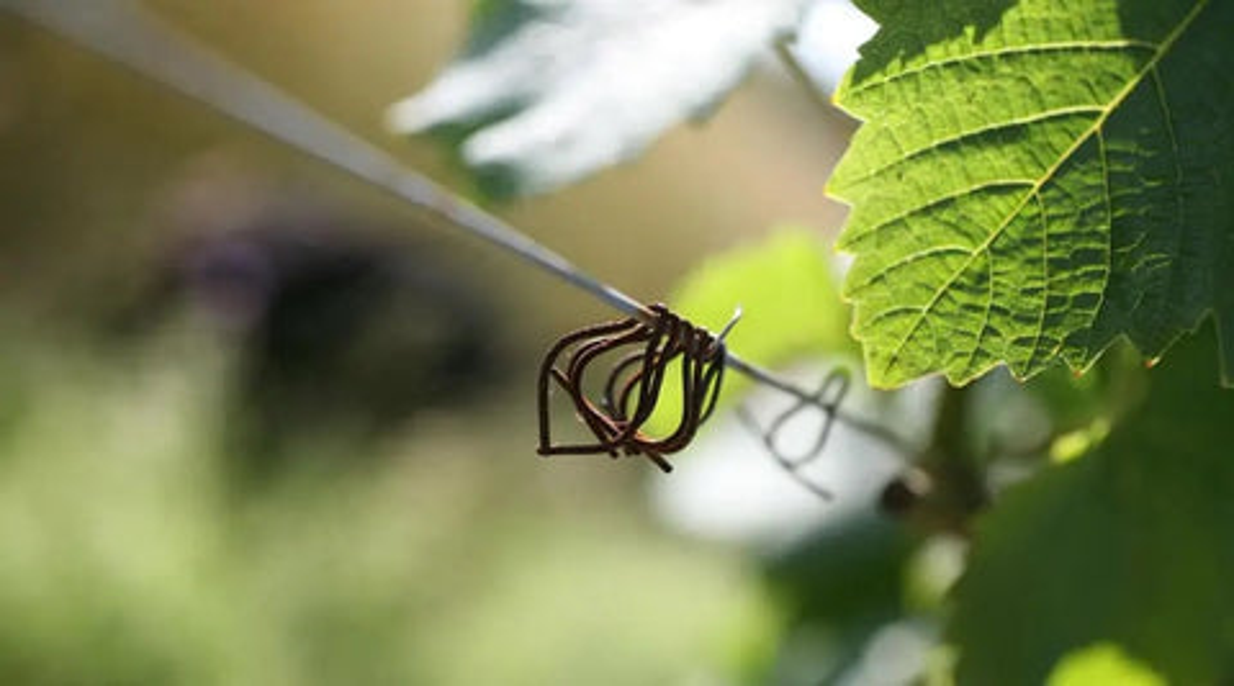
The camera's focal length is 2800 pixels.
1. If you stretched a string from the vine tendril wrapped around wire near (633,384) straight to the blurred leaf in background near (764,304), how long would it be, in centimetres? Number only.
17.9
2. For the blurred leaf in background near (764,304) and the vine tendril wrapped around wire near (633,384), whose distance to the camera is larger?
blurred leaf in background
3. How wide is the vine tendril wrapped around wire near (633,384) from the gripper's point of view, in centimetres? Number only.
2.8
